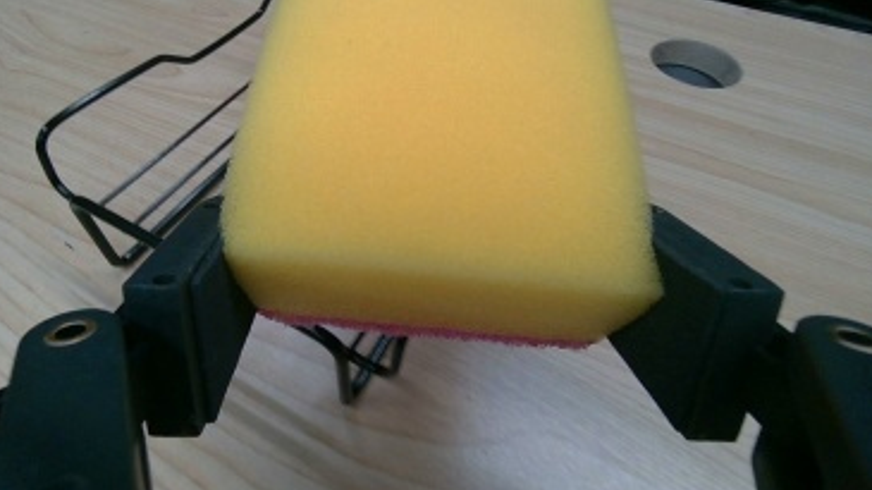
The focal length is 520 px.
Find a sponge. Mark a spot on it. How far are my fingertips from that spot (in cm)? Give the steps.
Where the fingertips would meet: pixel (420, 237), depth ≈ 11.2 cm
Sponge: pixel (433, 213), depth ≈ 7.5 cm
Forward = object depth − fingertip depth = 7.5 − 11.2 = -3.7 cm
Right of the fingertips ≈ -0.1 cm
Down from the fingertips ≈ -0.6 cm
Straight-line distance = √(forward² + right² + down²) = √((-3.7)² + (-0.1)² + (-0.6)²) = 3.7 cm
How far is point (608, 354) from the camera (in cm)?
18.2
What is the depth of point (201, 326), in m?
0.07
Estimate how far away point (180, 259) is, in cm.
7.2
